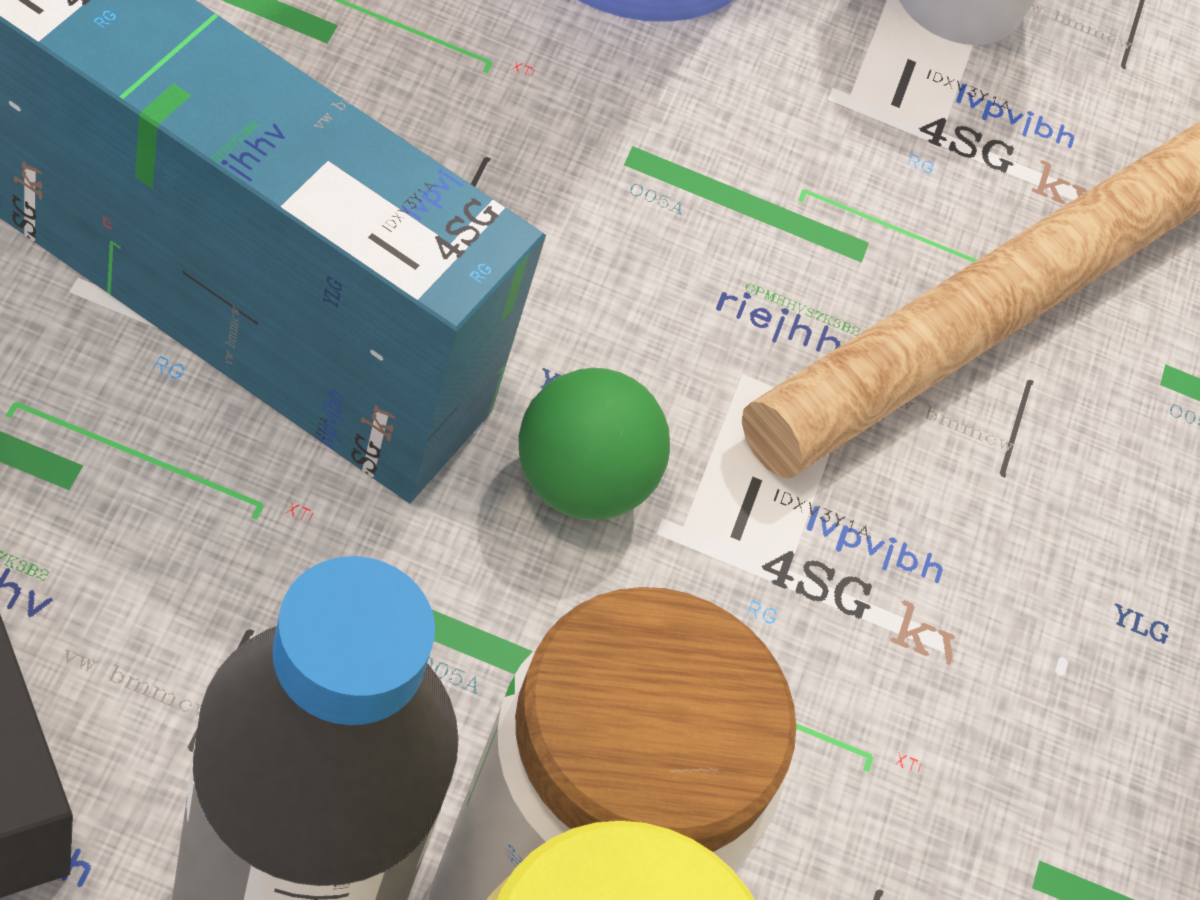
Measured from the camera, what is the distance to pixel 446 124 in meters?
0.734

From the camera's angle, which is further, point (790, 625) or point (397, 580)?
point (790, 625)

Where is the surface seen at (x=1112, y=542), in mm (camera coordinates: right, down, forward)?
(152, 27, 702)

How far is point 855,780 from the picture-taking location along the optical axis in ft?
2.109

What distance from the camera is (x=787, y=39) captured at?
782 millimetres

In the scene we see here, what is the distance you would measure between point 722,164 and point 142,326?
0.193 meters

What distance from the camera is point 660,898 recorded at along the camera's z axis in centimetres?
45.1

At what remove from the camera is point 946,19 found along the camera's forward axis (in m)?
0.789

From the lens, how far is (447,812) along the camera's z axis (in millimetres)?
613

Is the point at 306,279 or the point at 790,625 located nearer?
the point at 306,279

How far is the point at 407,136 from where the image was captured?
72.8 centimetres

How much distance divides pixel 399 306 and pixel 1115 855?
9.70 inches

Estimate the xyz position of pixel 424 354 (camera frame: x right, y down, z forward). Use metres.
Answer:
(-0.045, -0.024, 0.603)

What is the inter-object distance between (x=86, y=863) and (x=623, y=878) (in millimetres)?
190

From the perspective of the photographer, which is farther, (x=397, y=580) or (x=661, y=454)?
(x=661, y=454)

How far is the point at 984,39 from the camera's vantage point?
796 millimetres

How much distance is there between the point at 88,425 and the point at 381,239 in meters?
0.112

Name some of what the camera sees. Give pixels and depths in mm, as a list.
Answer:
- bottle [322,747]: 464 mm
